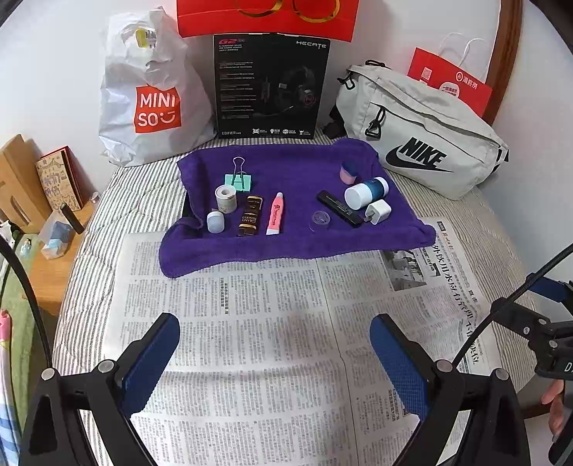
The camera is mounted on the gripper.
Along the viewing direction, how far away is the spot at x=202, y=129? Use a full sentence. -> The spot at x=202, y=129 sits 42.9 cm from the camera.
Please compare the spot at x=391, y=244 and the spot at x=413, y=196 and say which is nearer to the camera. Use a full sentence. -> When the spot at x=391, y=244 and the spot at x=413, y=196 are compared by distance to the camera, the closer is the spot at x=391, y=244.
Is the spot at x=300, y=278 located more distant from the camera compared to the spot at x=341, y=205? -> no
